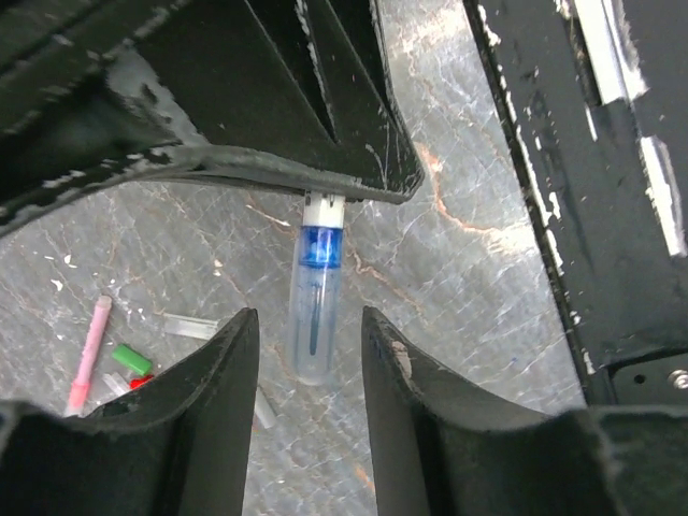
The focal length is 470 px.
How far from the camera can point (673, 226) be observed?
0.920 feet

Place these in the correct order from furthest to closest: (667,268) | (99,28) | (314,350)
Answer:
(667,268), (314,350), (99,28)

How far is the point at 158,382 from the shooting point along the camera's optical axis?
0.09 meters

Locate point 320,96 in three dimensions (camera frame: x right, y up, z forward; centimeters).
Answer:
(-0.5, 3.7, 10.7)

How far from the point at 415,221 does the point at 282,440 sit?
19.7 centimetres

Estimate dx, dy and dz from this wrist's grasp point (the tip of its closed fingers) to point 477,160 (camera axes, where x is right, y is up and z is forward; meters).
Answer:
(0.094, 0.079, 0.144)

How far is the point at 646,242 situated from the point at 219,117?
283 millimetres

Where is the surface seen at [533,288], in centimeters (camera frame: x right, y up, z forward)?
(12.1, -2.0, 30.4)

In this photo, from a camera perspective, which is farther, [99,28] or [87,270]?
[87,270]

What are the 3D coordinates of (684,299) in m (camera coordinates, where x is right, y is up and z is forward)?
(0.202, -0.025, 0.288)

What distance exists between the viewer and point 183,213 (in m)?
0.33

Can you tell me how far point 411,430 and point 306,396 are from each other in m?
0.29

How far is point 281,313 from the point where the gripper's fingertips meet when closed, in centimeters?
19.1

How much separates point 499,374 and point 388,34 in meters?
0.23

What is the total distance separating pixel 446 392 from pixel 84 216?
0.34 m

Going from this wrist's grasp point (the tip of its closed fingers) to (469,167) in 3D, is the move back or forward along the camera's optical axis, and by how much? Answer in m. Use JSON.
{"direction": "forward", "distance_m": 0.146}

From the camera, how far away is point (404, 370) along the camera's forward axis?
94 millimetres

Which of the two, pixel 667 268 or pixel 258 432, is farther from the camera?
pixel 258 432

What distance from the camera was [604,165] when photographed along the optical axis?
282 millimetres

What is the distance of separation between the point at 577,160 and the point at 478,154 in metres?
0.06

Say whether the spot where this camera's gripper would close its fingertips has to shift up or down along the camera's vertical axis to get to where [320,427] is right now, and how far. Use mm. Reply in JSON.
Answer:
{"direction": "down", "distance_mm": 109}

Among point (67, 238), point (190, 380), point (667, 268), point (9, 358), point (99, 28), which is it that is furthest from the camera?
point (9, 358)

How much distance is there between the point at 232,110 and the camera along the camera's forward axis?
91mm

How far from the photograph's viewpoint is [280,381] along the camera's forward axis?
0.35m

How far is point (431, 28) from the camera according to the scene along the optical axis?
0.28m

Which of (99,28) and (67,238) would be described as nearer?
(99,28)

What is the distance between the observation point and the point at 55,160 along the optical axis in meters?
0.06
